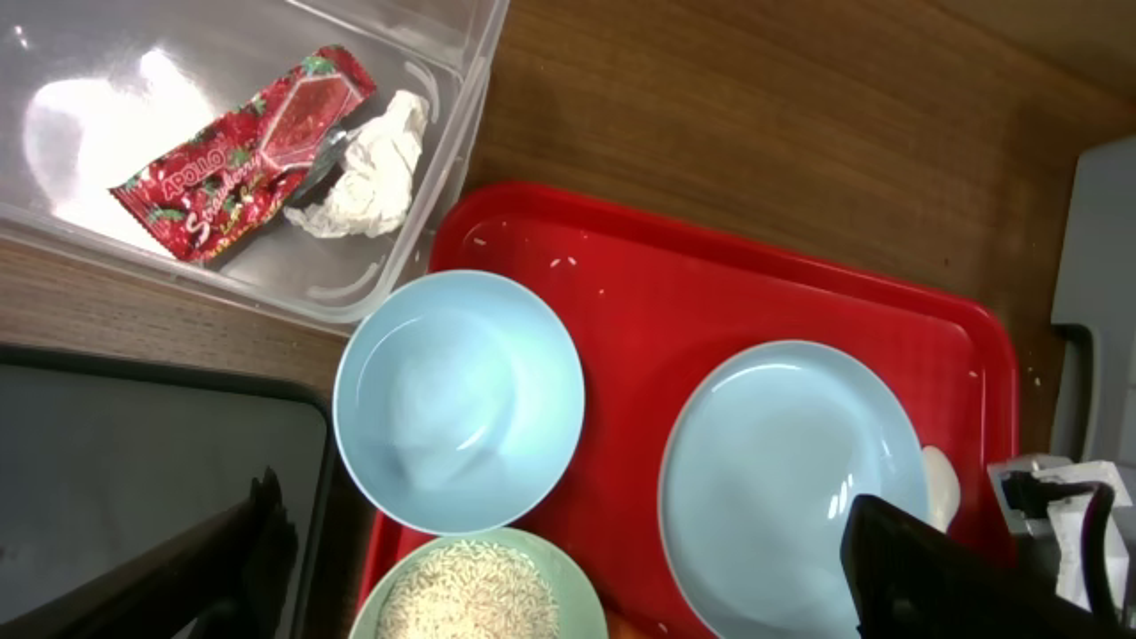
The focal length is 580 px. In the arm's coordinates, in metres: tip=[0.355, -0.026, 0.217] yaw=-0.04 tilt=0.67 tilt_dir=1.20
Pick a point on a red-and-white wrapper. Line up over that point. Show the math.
Red-and-white wrapper: at (251, 149)
Going straight down, the gripper lands at: (462, 450)
Gap right in the picture ≈ -0.114 m
Gap up in the picture ≈ 0.151 m
Picture right, in the arm's axes = (cos(yaw), sin(yaw)) = (cos(-0.04), sin(-0.04)) = (0.999, -0.040)
Picture up, in the arm's axes = (-sin(yaw), cos(yaw)) = (0.040, 0.999)
Move = gap right × picture right + gap up × picture up = -0.114 × (0.999, -0.040) + 0.151 × (0.040, 0.999) = (-0.108, 0.155) m
Goal = tip + move = (0.355, -0.026) + (-0.108, 0.155) = (0.247, 0.129) m
Length of the move = √((-0.108)² + 0.155²) = 0.189 m
Lined up to begin with (within 0.02 m)? 0.189 ≥ 0.02, so no
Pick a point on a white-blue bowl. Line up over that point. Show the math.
White-blue bowl: at (458, 400)
Going straight down, the gripper lands at: (462, 450)
Gap right in the picture ≈ -0.003 m
Gap up in the picture ≈ 0.027 m
Picture right, in the arm's axes = (cos(yaw), sin(yaw)) = (cos(-0.04), sin(-0.04)) = (0.999, -0.040)
Picture up, in the arm's axes = (-sin(yaw), cos(yaw)) = (0.040, 0.999)
Move = gap right × picture right + gap up × picture up = -0.003 × (0.999, -0.040) + 0.027 × (0.040, 0.999) = (-0.002, 0.027) m
Goal = tip + move = (0.355, -0.026) + (-0.002, 0.027) = (0.353, 0.001) m
Length of the move = √((-0.002)² + 0.027²) = 0.027 m
Lined up to begin with (within 0.02 m)? 0.027 ≥ 0.02, so no
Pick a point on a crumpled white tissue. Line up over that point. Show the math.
Crumpled white tissue: at (364, 169)
Going straight down, the gripper lands at: (462, 450)
Gap right in the picture ≈ -0.058 m
Gap up in the picture ≈ 0.141 m
Picture right, in the arm's axes = (cos(yaw), sin(yaw)) = (cos(-0.04), sin(-0.04)) = (0.999, -0.040)
Picture up, in the arm's axes = (-sin(yaw), cos(yaw)) = (0.040, 0.999)
Move = gap right × picture right + gap up × picture up = -0.058 × (0.999, -0.040) + 0.141 × (0.040, 0.999) = (-0.052, 0.143) m
Goal = tip + move = (0.355, -0.026) + (-0.052, 0.143) = (0.303, 0.117) m
Length of the move = √((-0.052)² + 0.143²) = 0.152 m
Lined up to begin with (within 0.02 m)? 0.152 ≥ 0.02, so no
